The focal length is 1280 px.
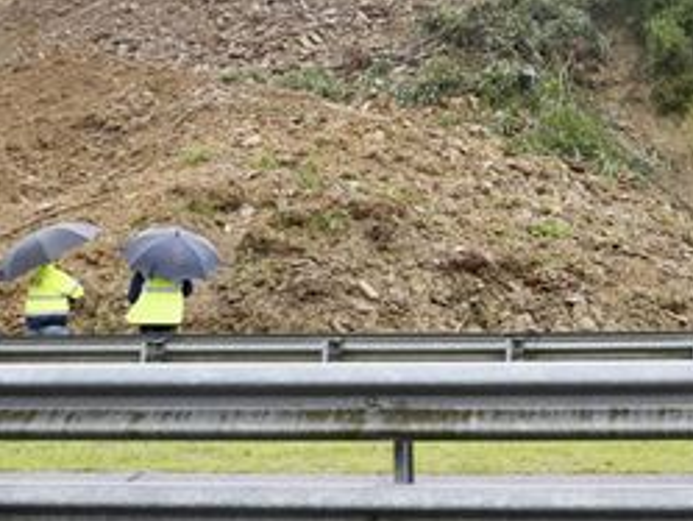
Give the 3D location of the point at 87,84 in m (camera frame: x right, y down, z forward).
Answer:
(-5.52, -3.74, 26.94)

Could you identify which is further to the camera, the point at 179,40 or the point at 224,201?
the point at 179,40

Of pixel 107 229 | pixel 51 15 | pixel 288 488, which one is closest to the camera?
pixel 288 488

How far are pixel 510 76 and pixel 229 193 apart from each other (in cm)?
838

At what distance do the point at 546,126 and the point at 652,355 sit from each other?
15093 mm

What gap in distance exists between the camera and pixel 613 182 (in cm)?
2506

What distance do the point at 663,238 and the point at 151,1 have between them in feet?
46.7

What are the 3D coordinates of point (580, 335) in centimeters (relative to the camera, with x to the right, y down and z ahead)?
(223, 71, 1231)

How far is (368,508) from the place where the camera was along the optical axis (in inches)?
159

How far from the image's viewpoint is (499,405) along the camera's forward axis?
4.15m

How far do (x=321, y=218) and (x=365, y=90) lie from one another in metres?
6.81

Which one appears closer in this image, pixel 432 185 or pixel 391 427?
pixel 391 427

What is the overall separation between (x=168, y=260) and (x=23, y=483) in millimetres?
9431

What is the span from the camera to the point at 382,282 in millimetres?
19641

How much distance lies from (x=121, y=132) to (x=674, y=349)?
52.0 feet

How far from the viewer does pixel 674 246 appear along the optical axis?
2257cm

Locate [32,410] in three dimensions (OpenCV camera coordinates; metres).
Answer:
(-1.05, 0.50, 4.25)

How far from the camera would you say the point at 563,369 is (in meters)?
4.11

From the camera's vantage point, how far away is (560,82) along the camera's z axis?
27.5m

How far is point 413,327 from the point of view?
1915 cm

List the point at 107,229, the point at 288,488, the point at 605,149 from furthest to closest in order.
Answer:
the point at 605,149 → the point at 107,229 → the point at 288,488

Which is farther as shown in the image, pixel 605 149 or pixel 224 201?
pixel 605 149

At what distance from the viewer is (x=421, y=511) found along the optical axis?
159 inches
